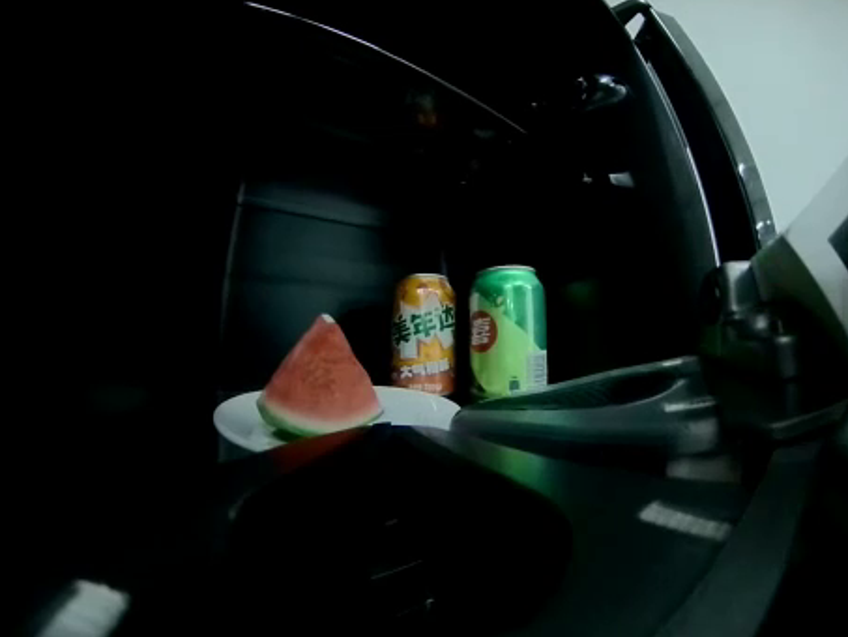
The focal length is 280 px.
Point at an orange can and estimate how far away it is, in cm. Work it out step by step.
Location: (424, 306)
Opposite edges: (391, 333), (453, 334)
Apparent span = sqrt((453 - 391)**2 + (334 - 333)**2) = 62 px
Actual span ~ 5.5 cm
Distance = focal length * actual span / apparent span = 280 * 5.5 / 62 = 24.8 cm
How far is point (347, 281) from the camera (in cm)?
33.5
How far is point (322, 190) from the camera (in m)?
0.34
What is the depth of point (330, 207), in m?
0.34
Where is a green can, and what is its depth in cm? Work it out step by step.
Location: (508, 310)
Opposite edges: (470, 330), (545, 330)
Apparent span = 545 - 470 = 75 px
Actual span ~ 6.0 cm
Distance = focal length * actual span / apparent span = 280 * 6.0 / 75 = 22.4 cm
